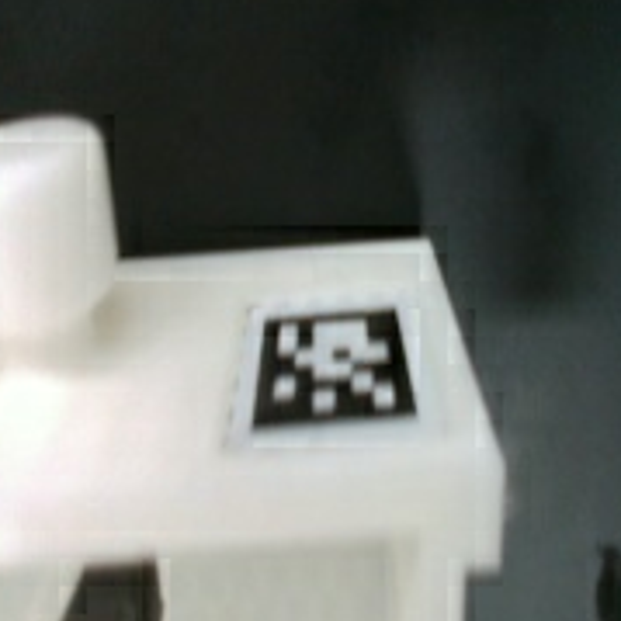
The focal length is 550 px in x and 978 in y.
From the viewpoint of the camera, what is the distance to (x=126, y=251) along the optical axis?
0.102 m

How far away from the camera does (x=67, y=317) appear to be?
0.071m

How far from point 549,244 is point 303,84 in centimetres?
4.9

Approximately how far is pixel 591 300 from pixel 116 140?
0.294 feet

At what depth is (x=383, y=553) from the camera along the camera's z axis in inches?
4.43

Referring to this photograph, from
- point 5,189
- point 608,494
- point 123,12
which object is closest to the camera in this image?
point 5,189

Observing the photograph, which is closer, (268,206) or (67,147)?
(67,147)

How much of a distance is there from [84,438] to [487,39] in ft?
0.234

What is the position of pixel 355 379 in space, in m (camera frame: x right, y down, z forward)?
(0.006, 0.005, 0.071)

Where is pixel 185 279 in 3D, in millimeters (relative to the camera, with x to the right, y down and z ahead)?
(-21, -3, 95)

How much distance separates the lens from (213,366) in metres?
0.076

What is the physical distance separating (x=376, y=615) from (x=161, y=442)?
0.216 feet

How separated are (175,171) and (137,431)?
0.038m

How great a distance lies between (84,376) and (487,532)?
5.3 centimetres

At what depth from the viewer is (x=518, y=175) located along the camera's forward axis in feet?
0.320

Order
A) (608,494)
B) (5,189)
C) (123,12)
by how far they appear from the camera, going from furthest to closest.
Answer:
(608,494) > (123,12) > (5,189)

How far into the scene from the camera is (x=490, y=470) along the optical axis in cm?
5.9

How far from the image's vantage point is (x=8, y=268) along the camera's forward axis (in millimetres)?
67

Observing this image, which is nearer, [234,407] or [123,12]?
[234,407]

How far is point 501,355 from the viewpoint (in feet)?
0.349

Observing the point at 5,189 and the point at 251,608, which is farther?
the point at 251,608

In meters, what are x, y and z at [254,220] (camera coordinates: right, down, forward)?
(-0.010, -0.009, 0.101)

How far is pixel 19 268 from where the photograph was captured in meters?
0.067
